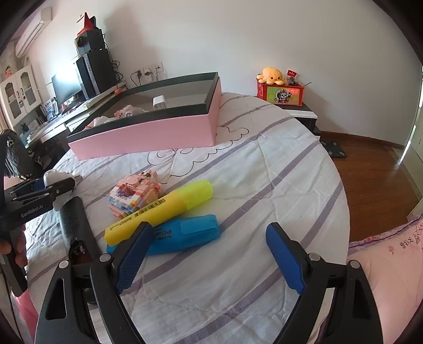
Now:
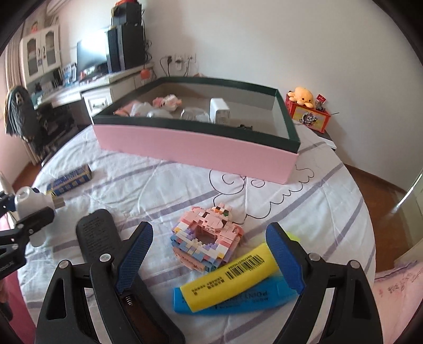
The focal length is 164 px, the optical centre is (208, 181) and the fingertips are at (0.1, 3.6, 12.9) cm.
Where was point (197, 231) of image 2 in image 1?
[126, 191]
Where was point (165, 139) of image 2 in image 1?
[114, 137]
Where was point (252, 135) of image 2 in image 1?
[168, 112]
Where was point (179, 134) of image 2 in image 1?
[122, 130]
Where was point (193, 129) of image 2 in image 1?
[131, 123]
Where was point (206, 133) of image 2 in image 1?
[139, 122]
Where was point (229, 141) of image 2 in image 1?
[154, 123]
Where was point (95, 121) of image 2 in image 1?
[69, 140]
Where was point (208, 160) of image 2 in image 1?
[147, 144]
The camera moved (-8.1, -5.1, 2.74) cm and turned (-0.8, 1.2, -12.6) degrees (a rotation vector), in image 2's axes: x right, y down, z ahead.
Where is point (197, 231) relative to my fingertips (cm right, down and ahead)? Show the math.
Match in image 1: (126, 191)
Lens distortion: too large to triangulate
Depth by eye ≈ 12.3 cm
Right of the camera ≈ -0.8 cm
Down from the camera ≈ 3.9 cm
From the fingertips = (right, down, depth) − fingertips = (-0.8, 3.9, 12.3) − (0.1, 3.6, 12.9) = (-0.9, 0.3, -0.6) cm
Between the fingers? yes
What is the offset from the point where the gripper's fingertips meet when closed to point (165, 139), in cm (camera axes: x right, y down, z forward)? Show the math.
Match in image 1: (114, 137)
Lens distortion: too large to triangulate
Depth by eye ≈ 18.2 cm
Right of the camera ≈ -5.0 cm
Down from the camera ≈ -4.9 cm
From the fingertips = (right, down, depth) − fingertips = (-5.0, -4.9, 18.2) − (0.1, 3.6, 12.9) = (-5.1, -8.5, 5.3) cm
Between the fingers? no
